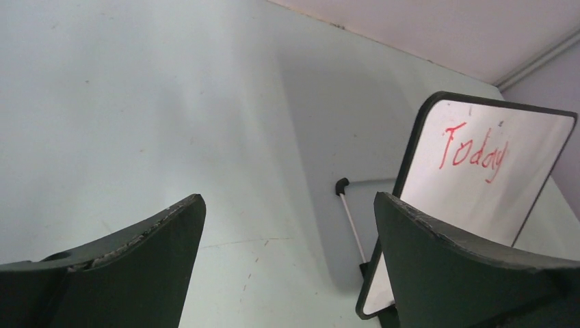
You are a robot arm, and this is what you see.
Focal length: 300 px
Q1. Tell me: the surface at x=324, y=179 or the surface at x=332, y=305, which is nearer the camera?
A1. surface at x=332, y=305

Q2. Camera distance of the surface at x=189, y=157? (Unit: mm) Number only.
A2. 290

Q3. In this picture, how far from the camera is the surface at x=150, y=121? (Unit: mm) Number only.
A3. 289

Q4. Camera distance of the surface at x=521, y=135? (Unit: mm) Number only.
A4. 290

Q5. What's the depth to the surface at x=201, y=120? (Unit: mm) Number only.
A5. 316

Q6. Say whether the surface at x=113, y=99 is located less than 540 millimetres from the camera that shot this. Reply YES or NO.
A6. YES

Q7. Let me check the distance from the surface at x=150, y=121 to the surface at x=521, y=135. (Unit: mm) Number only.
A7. 368

